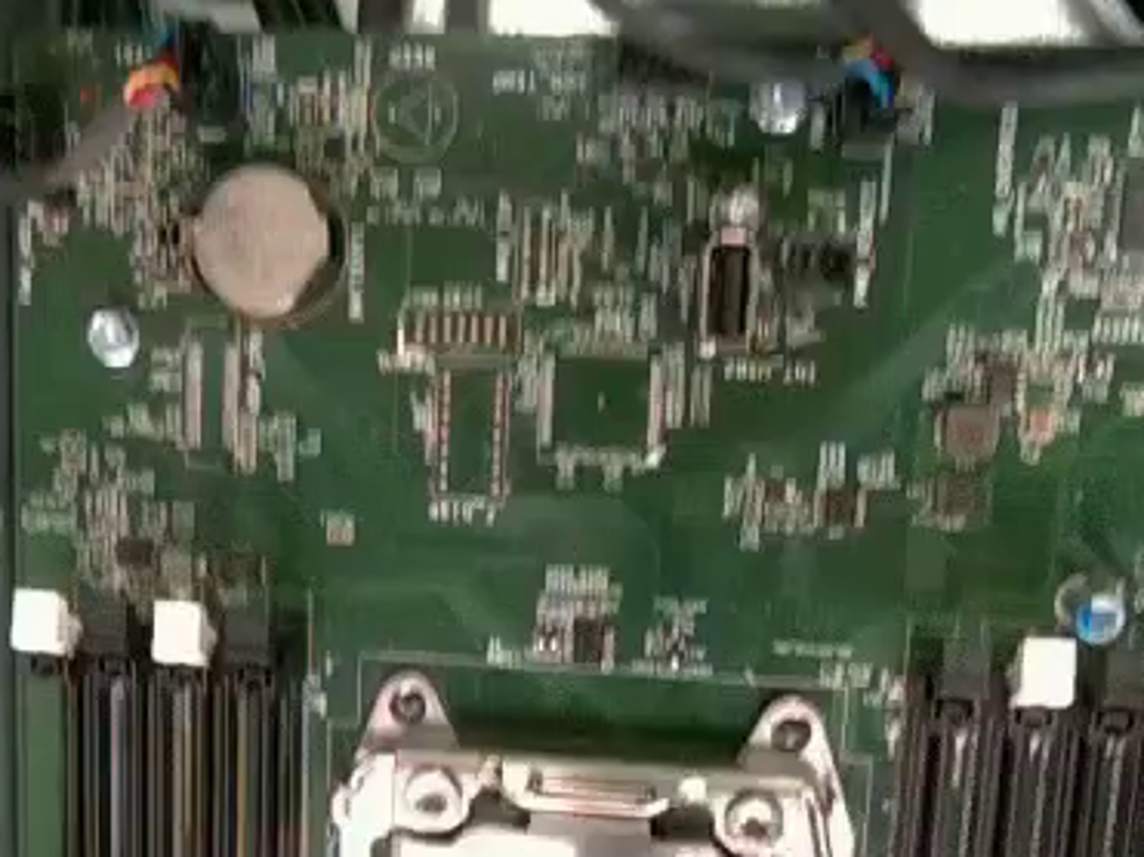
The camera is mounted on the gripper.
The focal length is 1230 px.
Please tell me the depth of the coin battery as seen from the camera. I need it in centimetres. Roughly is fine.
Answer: About 17 cm.
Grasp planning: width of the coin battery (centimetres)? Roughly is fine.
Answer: About 2 cm.
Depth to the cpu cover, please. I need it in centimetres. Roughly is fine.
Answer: About 17 cm.
